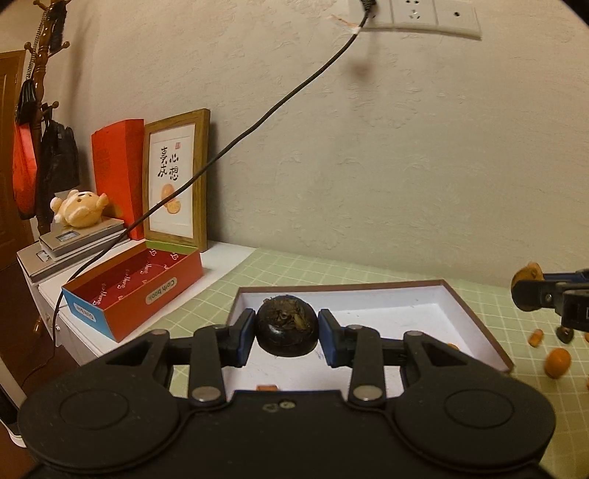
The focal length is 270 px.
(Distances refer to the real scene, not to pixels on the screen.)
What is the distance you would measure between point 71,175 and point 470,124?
1.355 meters

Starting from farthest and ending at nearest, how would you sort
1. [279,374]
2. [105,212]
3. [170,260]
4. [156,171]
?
[105,212] > [156,171] > [170,260] > [279,374]

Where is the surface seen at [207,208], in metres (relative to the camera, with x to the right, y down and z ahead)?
(-0.221, -0.111, 0.714)

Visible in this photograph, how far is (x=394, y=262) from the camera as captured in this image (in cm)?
55.0

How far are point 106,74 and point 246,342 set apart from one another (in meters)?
1.179

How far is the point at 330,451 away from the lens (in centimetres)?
4.3

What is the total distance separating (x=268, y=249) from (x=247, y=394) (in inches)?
24.26

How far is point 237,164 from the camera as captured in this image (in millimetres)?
628

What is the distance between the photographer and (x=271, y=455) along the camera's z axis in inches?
1.66

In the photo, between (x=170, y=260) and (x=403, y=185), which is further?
(x=170, y=260)

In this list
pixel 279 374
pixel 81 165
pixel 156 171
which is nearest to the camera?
pixel 279 374

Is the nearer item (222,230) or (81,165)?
(222,230)

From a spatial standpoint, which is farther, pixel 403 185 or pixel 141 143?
pixel 141 143

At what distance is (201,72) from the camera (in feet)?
1.876

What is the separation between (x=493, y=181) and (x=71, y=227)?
3.668ft

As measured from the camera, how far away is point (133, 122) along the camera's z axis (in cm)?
64.3

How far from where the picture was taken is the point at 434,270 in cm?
51.4

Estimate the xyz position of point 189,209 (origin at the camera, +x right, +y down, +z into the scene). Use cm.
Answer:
(-24.6, -9.9, 64.2)

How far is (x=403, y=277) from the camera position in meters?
0.494

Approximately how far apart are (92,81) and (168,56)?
547mm

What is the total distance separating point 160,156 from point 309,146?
413mm

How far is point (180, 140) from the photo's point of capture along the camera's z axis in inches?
24.12

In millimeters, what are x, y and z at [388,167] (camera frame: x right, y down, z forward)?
(190, -158, 489)
